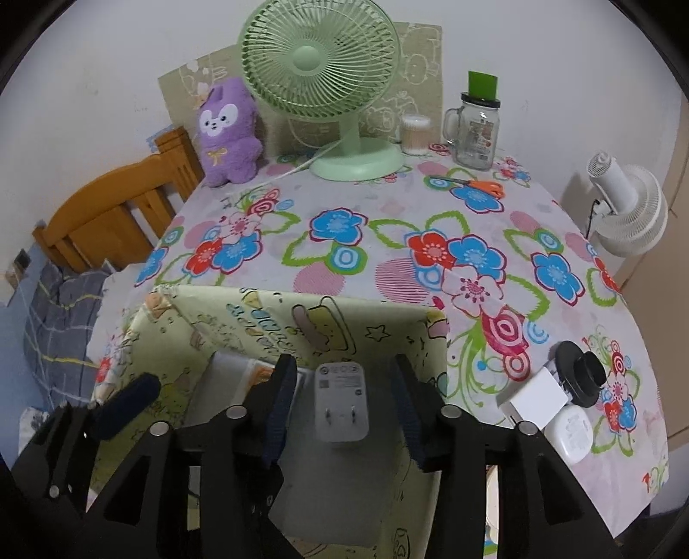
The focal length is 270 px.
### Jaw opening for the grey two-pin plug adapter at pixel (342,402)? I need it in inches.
1.1 in wide.

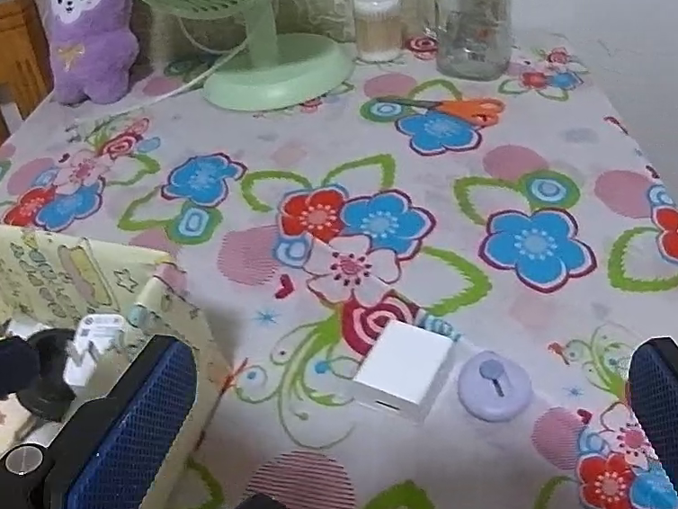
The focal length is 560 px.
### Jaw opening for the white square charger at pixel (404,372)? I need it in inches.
1.7 in wide.

